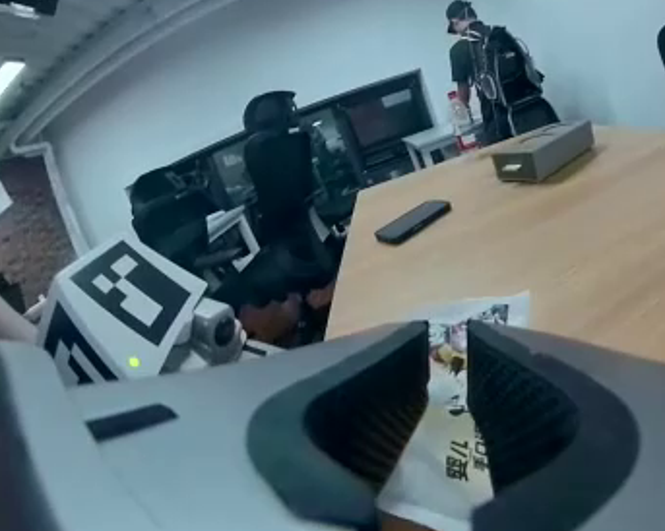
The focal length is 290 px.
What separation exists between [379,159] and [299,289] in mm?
2193

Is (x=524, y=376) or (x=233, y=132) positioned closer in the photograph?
(x=524, y=376)

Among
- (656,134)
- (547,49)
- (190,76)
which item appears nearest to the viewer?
(656,134)

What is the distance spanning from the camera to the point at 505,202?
17.48 inches

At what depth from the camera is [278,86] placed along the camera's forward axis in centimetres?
254.9

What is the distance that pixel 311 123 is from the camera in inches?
113.69

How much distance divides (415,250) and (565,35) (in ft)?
6.492

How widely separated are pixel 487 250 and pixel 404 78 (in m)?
2.719

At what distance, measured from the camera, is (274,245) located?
1.285 m

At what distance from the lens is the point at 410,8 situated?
1969 millimetres

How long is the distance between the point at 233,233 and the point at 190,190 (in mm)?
873

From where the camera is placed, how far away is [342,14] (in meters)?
2.117

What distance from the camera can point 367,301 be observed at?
15.41 inches

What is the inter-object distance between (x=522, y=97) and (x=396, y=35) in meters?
1.645

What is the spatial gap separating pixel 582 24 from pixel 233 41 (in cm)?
296.6

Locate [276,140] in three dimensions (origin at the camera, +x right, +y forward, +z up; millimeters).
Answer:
(-238, 1110, 465)

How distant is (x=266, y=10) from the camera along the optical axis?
2205 mm

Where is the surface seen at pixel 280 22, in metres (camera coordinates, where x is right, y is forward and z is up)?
(-0.665, 2.244, 2.157)

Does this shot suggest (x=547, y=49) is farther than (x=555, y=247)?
Yes

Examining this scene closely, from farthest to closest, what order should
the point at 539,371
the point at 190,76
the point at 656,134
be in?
the point at 190,76 → the point at 656,134 → the point at 539,371

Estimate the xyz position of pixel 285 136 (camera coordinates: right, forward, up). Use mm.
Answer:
(-209, 1148, 500)

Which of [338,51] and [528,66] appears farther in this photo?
[338,51]

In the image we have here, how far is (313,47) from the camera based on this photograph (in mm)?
2317
